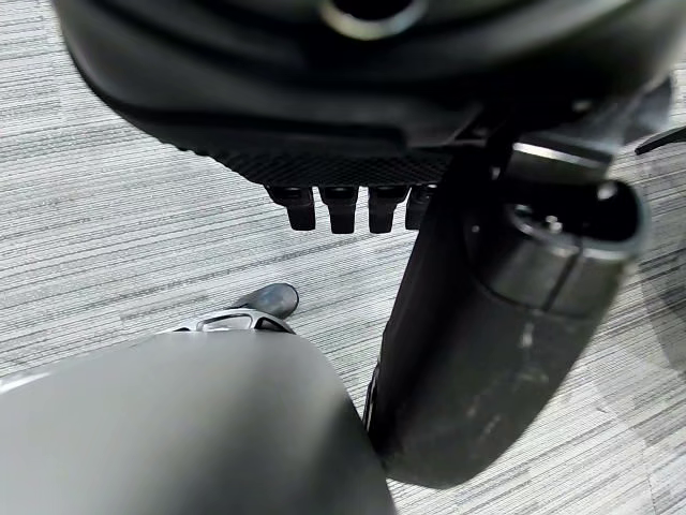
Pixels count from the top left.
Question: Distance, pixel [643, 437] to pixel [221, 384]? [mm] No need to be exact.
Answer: 1065 millimetres

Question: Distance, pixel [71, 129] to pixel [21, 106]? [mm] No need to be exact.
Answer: 86 millimetres

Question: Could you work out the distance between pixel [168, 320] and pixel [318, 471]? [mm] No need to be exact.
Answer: 568 millimetres

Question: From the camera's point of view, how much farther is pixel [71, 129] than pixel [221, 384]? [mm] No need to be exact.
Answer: 425 millimetres

